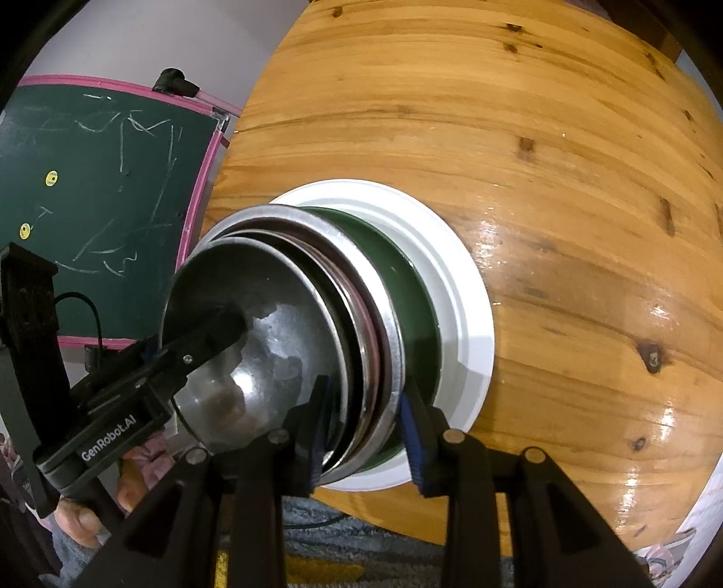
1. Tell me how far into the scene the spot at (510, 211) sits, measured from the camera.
~0.154 m.
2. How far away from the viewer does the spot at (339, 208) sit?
~0.175 m.
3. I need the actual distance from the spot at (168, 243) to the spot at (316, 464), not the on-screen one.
~0.536 m.
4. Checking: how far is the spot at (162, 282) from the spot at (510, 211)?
~0.569 m.
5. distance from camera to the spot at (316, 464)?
~0.076 m.
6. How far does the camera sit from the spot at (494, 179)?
~0.156 m.
